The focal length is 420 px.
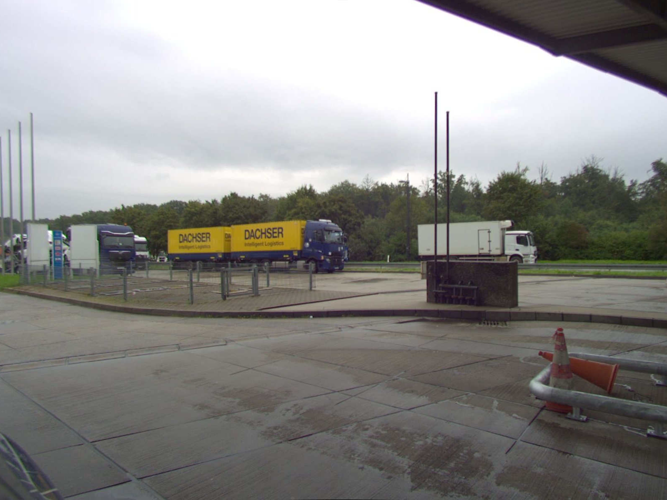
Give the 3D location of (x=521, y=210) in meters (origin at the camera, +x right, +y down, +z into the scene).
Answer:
(19.01, -3.85, 41.45)

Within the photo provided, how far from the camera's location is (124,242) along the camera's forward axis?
101 feet

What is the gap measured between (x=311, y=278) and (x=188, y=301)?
4221mm

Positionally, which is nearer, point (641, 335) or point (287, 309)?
point (641, 335)

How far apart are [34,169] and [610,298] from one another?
30.5 meters

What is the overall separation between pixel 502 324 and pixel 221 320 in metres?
6.27

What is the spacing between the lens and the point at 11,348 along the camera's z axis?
23.2 feet

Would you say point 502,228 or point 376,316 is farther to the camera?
point 502,228

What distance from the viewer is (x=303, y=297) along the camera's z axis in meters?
12.7

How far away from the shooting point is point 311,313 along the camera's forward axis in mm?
9519

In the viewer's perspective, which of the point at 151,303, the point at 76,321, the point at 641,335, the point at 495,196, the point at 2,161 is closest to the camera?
the point at 641,335

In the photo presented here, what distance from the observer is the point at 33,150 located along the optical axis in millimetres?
25796

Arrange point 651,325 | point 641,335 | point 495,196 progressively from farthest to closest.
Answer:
point 495,196 > point 651,325 > point 641,335

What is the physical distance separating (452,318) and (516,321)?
1.35 m

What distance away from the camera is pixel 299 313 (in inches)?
376

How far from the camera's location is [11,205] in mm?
28920

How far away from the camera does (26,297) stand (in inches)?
662

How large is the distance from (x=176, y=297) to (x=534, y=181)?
40868 mm

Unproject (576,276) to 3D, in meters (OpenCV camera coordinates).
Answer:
(13.63, 1.46, 22.99)

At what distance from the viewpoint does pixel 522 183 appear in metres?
42.3

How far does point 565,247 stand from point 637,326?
3659 cm

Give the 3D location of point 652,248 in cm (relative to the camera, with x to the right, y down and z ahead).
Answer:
(2816, -12, 3602)

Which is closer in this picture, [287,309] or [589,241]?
[287,309]
